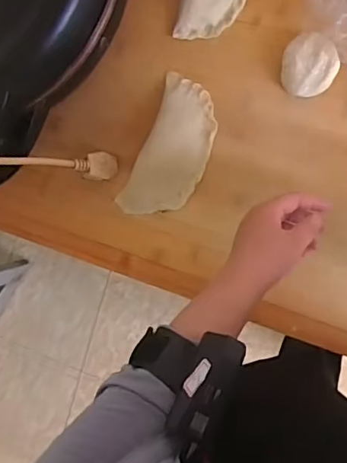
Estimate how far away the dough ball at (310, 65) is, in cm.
55.0
